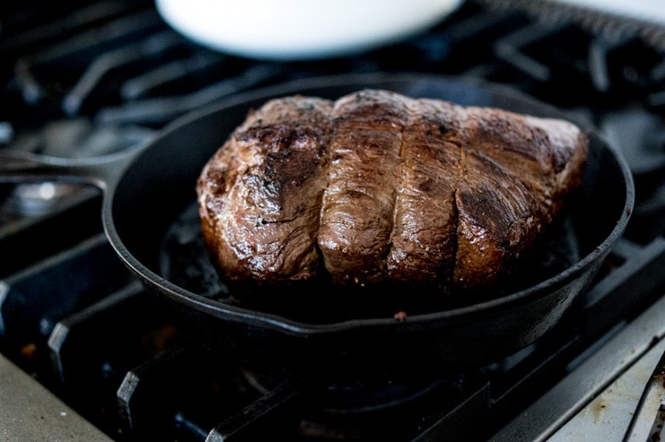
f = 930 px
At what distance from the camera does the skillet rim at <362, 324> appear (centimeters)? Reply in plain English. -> The skillet rim at <362, 324> lies at roughly 44.4 cm from the camera.
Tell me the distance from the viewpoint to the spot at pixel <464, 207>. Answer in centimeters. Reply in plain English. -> Looking through the camera, the spot at pixel <464, 207> is about 51.9 cm away.
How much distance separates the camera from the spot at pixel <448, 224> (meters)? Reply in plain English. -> The spot at pixel <448, 224> appears at a camera distance of 0.517 m.
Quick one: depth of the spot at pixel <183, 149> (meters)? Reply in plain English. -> The spot at pixel <183, 149> has a depth from the camera of 0.660 m.
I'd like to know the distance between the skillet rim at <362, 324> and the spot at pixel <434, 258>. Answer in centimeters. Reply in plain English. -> The actual distance between the skillet rim at <362, 324> and the spot at pixel <434, 258> is close to 9.1 cm.
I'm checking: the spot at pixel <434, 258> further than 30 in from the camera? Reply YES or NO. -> NO.
